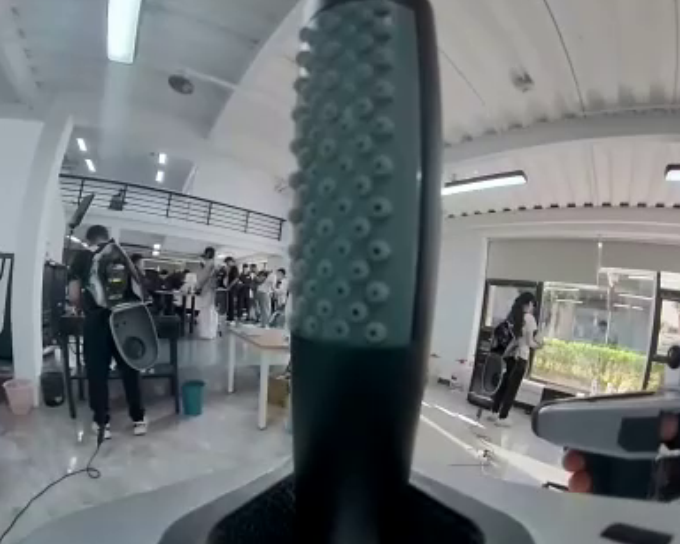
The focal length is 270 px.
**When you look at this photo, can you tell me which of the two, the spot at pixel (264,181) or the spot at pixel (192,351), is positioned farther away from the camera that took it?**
Probably the spot at pixel (264,181).

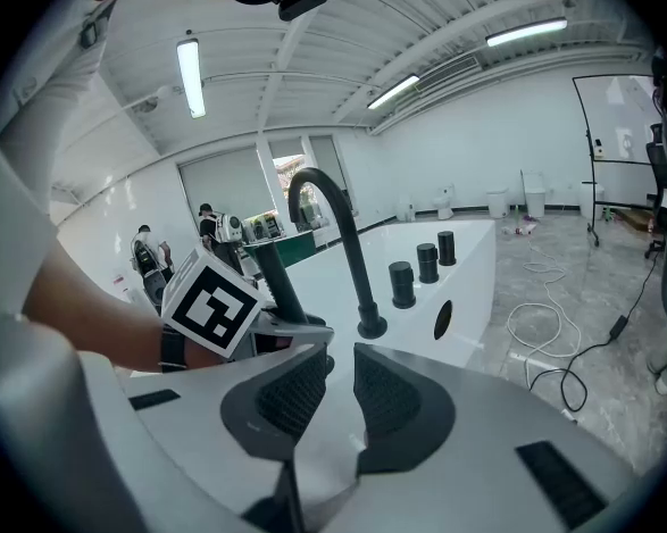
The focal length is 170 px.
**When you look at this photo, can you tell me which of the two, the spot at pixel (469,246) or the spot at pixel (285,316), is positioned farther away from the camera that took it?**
Probably the spot at pixel (469,246).

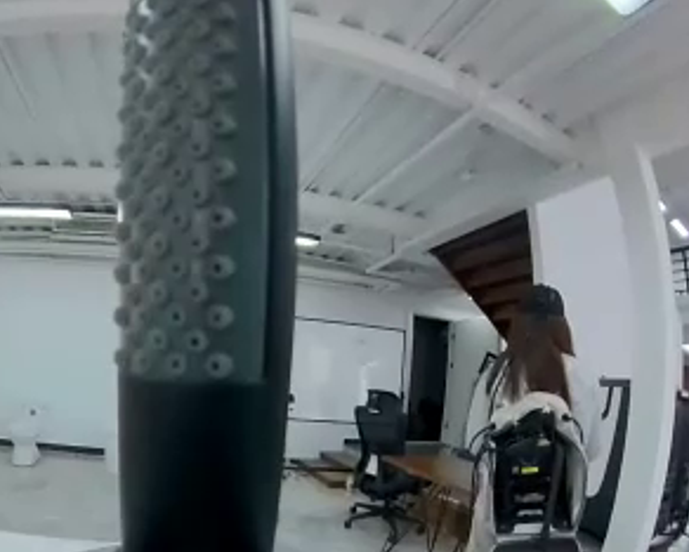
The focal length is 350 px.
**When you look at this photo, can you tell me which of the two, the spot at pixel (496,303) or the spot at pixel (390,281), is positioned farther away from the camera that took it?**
Probably the spot at pixel (390,281).

